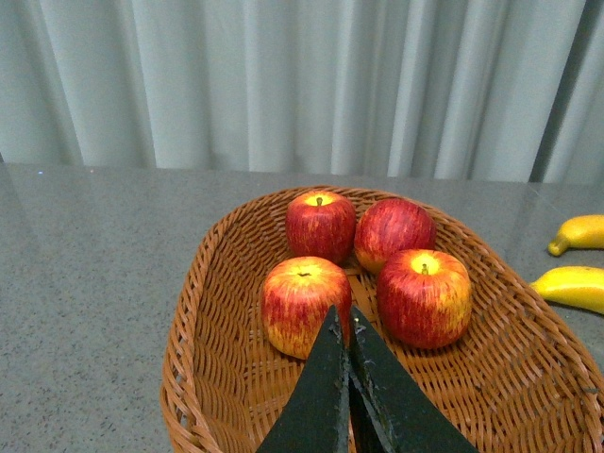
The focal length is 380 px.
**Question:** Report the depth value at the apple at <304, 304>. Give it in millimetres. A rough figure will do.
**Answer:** 242 mm

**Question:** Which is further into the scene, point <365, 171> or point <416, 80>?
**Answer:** point <365, 171>

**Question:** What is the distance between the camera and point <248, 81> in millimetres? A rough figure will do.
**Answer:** 571 mm

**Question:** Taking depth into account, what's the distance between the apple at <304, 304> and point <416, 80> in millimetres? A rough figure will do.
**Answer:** 464 mm

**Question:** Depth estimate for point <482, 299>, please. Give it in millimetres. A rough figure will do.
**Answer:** 288 mm

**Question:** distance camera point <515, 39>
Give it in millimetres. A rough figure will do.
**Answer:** 559 mm

